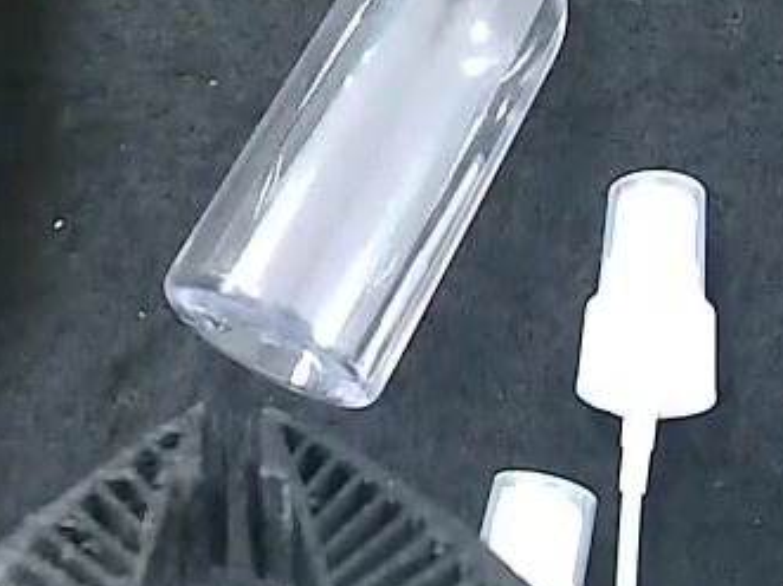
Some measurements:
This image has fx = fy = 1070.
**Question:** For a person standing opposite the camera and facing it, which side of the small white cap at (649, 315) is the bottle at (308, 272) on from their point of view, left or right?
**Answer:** Right

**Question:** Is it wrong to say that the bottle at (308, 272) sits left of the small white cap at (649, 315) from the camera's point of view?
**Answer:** No

